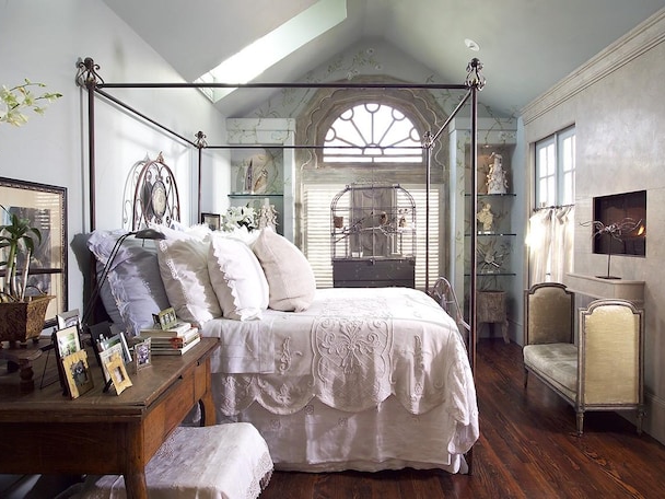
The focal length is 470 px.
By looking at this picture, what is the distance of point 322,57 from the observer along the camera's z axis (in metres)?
5.24

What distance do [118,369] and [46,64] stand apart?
1.47 meters

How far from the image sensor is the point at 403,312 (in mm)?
2572

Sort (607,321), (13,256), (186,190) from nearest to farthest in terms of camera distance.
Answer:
1. (13,256)
2. (607,321)
3. (186,190)

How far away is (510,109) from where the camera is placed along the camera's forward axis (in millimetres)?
5181

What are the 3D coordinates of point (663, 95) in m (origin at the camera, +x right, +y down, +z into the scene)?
(1.96, -0.91, 2.81)

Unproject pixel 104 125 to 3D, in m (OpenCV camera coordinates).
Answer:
(-1.24, -0.68, 2.55)

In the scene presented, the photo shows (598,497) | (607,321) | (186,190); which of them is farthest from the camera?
(186,190)

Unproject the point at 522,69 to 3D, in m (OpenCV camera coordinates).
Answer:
(1.70, -1.62, 4.25)

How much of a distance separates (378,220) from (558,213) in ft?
6.17

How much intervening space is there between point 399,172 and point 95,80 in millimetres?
3739

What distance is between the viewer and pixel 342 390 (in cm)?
235

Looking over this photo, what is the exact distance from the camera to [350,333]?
2355 mm

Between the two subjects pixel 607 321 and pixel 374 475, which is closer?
pixel 374 475

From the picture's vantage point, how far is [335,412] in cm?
239

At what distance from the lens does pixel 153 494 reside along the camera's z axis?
1421 millimetres

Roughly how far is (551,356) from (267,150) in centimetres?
359

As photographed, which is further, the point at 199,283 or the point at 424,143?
the point at 424,143

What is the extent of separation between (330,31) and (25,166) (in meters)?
3.48

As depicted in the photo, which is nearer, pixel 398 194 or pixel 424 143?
pixel 424 143

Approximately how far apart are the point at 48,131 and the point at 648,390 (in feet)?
12.0

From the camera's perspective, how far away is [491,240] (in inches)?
213

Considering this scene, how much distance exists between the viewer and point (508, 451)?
2692 mm
